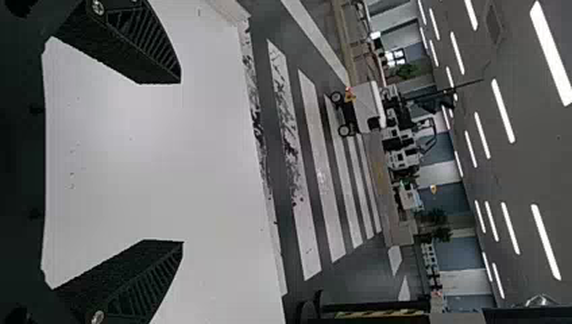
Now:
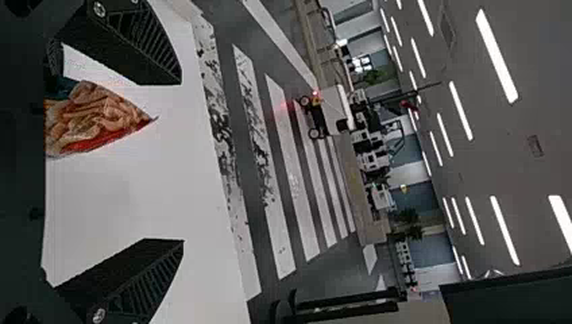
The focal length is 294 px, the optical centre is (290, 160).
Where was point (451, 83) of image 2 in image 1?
[493, 80]
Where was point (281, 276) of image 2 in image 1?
[307, 276]
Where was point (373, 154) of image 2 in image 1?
[402, 152]
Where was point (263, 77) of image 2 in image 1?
[296, 72]
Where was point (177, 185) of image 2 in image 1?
[222, 209]
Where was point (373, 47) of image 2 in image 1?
[407, 41]
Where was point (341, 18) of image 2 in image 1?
[376, 9]
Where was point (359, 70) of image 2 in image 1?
[391, 64]
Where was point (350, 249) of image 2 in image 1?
[375, 249]
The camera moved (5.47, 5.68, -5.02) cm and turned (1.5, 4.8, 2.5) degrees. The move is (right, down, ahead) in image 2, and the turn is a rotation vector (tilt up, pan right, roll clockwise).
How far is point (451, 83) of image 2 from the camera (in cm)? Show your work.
Match in image 1: (493, 80)
Lens distortion: small
With the camera's turn undone = (493, 80) rotated by (-1.5, -4.8, -2.5) degrees = (454, 84)
Parallax in x = 454 − 451 = 3 px, too small to triangulate
Depth by eye ≈ 594.5 cm
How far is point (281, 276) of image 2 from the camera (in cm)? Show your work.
Match in image 1: (307, 276)
Lens distortion: small
With the camera's turn undone = (307, 276) rotated by (-1.5, -4.8, -2.5) degrees = (288, 284)
Parallax in y = 284 − 276 = 8 px, too small to triangulate
Depth by eye ≈ 250.6 cm
